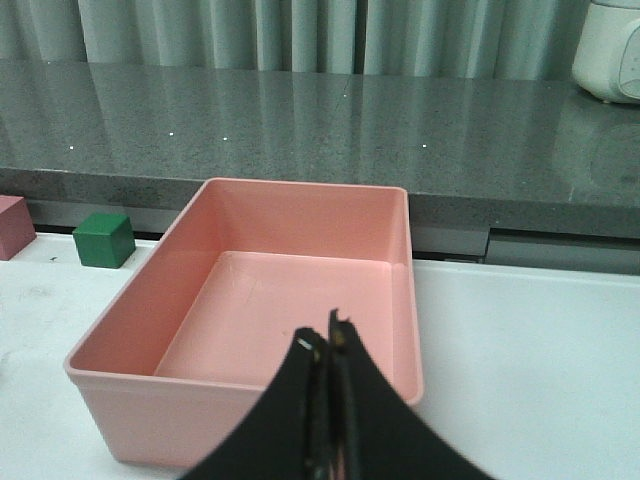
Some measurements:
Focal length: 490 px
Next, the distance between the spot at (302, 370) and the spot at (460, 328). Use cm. 45.3cm
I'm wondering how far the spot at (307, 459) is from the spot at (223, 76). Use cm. 110.9cm
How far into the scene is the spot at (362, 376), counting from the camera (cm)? 8.8cm
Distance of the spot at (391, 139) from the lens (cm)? 74.3cm
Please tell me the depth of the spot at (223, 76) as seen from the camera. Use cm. 109.3cm
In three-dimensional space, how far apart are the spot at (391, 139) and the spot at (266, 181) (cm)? 25.2cm
